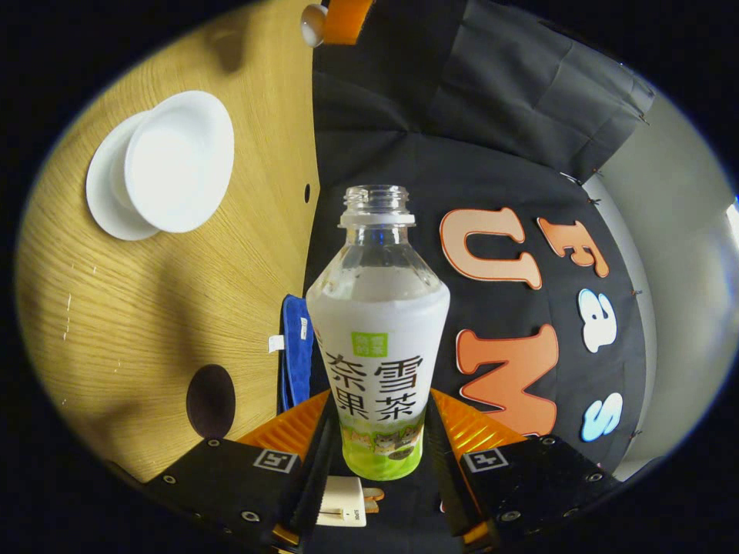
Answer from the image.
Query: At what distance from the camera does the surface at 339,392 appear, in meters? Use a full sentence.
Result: The estimated depth of the surface at 339,392 from the camera is 0.098 metres.
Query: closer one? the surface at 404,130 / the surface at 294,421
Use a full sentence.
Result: From the camera's viewpoint, the closer of the surface at 404,130 and the surface at 294,421 is the surface at 294,421.
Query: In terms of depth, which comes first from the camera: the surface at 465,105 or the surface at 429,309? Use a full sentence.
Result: Checking the surface at 465,105 against the surface at 429,309, the one with less depth is the surface at 429,309.
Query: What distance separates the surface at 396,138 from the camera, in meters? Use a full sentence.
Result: The surface at 396,138 lies at roughly 0.745 metres from the camera.
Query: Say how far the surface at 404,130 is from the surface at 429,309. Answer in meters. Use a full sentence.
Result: Taking depth into account, the surface at 404,130 and the surface at 429,309 are 0.896 metres apart.
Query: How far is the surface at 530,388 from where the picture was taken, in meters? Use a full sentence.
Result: The range from the camera to the surface at 530,388 is 0.465 metres.
